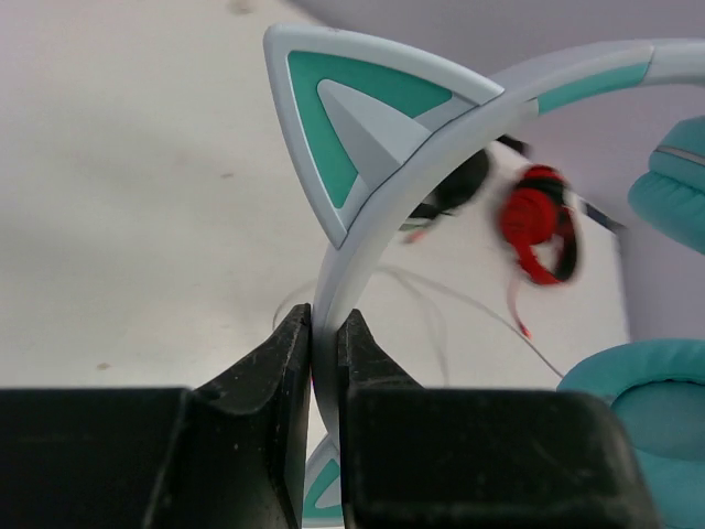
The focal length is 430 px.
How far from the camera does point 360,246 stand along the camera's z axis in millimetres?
113

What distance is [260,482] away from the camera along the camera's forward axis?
0.197ft

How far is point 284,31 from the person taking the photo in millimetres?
96

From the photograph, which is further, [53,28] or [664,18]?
[664,18]

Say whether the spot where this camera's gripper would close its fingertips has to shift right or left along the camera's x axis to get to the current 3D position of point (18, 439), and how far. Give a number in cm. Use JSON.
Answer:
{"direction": "left", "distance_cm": 2.0}

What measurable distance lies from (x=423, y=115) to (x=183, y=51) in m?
0.448

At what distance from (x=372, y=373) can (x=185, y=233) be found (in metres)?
0.358

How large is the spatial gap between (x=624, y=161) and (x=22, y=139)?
2.845 ft

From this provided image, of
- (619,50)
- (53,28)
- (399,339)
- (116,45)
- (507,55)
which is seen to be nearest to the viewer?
(619,50)

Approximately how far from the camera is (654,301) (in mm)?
858

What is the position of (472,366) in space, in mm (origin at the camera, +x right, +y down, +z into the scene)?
(167, 128, 566)

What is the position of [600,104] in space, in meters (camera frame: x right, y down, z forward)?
(0.395, -0.253, 0.658)

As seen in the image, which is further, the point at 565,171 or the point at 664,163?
the point at 565,171

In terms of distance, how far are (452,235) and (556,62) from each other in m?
0.525

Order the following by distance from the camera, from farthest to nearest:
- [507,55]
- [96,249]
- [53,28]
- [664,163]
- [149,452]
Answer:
[507,55], [53,28], [96,249], [664,163], [149,452]

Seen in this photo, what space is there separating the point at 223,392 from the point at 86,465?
0.151 ft

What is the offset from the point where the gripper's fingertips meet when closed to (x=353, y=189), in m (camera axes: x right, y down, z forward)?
(0.008, -0.037, -0.040)

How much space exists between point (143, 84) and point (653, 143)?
2.528 feet

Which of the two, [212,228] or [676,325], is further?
[676,325]

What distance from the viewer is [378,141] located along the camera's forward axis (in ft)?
0.341

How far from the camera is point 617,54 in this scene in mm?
93

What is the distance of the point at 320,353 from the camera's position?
0.417ft

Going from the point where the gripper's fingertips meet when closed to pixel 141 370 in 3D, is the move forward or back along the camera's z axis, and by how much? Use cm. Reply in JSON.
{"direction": "forward", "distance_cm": 20.6}

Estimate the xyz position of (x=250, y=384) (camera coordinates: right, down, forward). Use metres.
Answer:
(-0.018, 0.022, 0.083)

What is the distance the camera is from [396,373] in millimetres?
89

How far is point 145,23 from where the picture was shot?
1.447ft

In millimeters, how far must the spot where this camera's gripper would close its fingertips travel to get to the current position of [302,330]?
31
